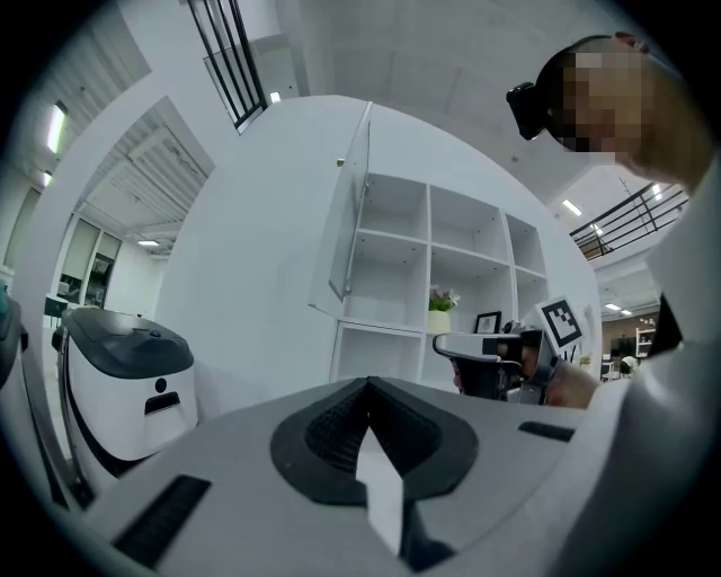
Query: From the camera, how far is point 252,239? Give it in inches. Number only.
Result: 32.7
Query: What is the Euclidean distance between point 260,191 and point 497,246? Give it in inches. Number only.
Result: 55.0
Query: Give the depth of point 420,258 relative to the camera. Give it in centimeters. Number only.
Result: 65.2
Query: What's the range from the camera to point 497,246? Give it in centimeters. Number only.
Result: 69.1
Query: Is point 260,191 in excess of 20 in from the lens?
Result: yes
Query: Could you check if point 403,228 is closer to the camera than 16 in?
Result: no
